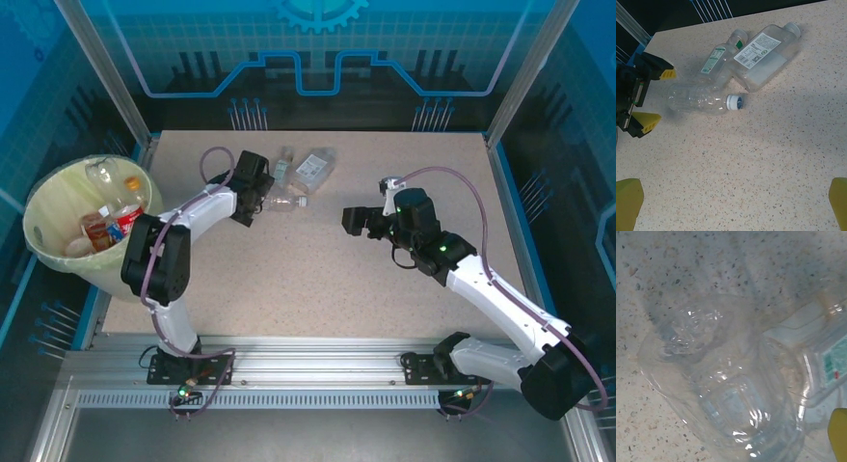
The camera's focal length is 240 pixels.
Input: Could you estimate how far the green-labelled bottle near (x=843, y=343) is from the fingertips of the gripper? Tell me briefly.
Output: About 0.111 m from the green-labelled bottle near (x=843, y=343).
